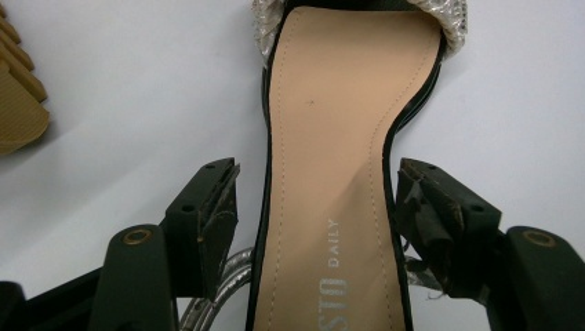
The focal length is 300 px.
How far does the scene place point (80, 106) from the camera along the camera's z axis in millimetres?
153

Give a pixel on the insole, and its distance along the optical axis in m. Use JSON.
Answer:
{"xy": [331, 171], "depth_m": 0.116}

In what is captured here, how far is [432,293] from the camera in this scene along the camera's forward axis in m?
0.140

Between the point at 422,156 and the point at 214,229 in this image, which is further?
the point at 422,156

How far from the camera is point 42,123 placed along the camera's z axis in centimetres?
13.8

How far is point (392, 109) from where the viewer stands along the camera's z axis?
134 millimetres

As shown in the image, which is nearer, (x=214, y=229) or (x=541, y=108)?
(x=214, y=229)

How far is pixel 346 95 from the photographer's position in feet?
0.447

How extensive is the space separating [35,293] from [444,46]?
225 mm

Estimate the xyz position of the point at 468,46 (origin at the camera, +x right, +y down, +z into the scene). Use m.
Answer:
(0.097, -0.066, 0.164)

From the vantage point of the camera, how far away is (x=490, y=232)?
67 mm

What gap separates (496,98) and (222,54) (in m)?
0.148

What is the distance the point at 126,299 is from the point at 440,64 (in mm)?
167

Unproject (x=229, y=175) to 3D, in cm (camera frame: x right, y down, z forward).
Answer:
(-1.9, 0.3, 9.0)

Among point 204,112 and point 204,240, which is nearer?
point 204,240

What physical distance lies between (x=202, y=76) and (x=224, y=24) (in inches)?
1.29

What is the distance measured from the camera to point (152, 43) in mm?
160

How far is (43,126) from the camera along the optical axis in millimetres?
138
